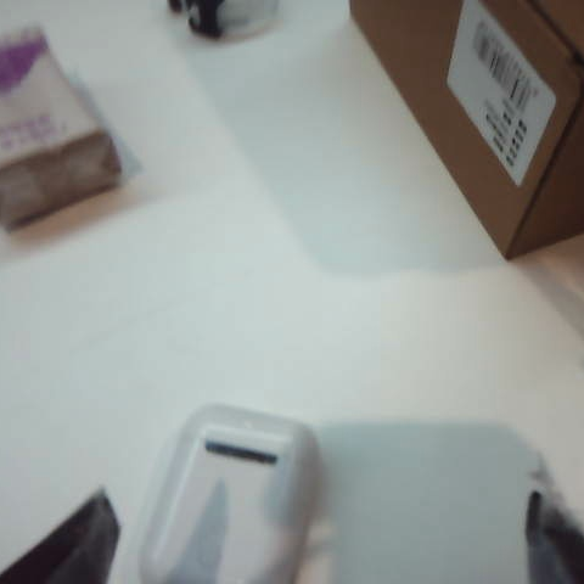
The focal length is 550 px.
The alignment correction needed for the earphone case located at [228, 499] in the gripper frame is 3.2 cm to the left and 4.8 cm down.
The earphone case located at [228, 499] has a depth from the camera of 15.7 cm.
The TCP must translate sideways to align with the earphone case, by 3.2 cm to the left.
